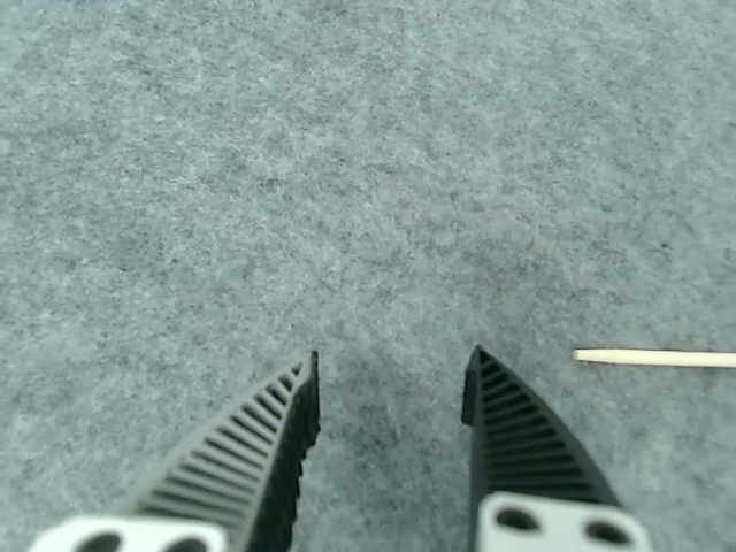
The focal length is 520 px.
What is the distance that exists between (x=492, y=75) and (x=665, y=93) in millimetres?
75

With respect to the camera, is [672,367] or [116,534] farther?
[672,367]

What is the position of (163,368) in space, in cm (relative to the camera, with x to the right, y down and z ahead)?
(-6.2, 2.7, 15.9)

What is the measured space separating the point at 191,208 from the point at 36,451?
0.086 metres

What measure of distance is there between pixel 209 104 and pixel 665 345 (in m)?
0.183

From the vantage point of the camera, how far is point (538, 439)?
0.094 m

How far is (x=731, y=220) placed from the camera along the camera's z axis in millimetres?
202

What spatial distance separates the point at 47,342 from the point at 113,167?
0.201ft

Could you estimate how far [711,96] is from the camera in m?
0.222

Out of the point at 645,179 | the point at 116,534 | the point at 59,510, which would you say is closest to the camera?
the point at 116,534

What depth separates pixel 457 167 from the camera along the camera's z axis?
194 mm

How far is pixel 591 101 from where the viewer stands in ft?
0.691

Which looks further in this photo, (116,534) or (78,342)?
(78,342)

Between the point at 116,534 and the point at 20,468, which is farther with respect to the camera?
the point at 20,468

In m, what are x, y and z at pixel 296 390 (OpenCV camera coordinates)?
(-0.015, 0.024, 0.110)

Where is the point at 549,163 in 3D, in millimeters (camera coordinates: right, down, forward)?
(70, -44, 199)

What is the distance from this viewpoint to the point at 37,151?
17.6 centimetres

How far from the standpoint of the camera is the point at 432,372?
0.552 ft

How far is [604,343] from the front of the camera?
0.586 feet

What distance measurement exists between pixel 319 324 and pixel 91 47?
134 mm

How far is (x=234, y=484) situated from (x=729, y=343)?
182 millimetres

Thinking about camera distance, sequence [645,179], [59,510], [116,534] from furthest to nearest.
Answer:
[645,179] → [59,510] → [116,534]

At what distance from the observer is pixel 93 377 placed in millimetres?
156
